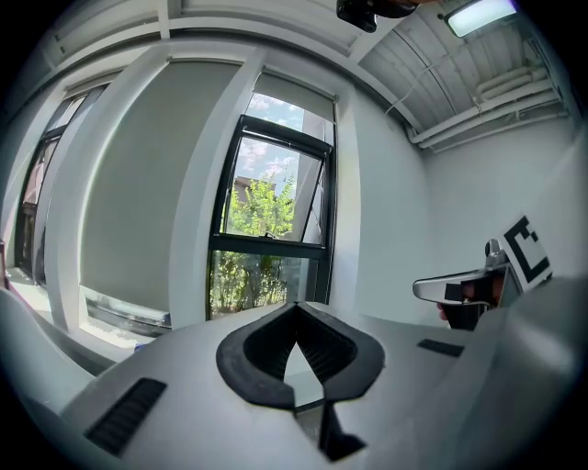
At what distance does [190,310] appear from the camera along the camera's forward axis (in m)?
0.401

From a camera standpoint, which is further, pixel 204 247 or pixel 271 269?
pixel 271 269

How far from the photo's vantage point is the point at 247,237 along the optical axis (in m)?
0.765

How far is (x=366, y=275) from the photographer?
732 mm

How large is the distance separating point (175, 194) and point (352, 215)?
87.9cm

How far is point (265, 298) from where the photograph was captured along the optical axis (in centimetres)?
90.7

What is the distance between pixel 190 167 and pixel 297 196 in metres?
0.817

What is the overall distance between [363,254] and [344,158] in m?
0.695

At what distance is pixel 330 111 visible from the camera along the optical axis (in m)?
1.005

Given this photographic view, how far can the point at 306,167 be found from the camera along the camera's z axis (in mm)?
1101

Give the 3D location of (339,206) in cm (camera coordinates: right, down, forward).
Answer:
(30.5, -19.8, 93.3)

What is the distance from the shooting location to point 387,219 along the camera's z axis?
847 mm

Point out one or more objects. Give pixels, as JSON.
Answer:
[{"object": "window", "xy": [272, 239]}]

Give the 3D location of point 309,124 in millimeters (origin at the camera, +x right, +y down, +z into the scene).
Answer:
(129, -1052, 1121)

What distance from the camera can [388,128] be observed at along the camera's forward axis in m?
1.037

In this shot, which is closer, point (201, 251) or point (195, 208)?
point (195, 208)

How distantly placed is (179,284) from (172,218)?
0.763ft

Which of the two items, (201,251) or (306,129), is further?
(306,129)
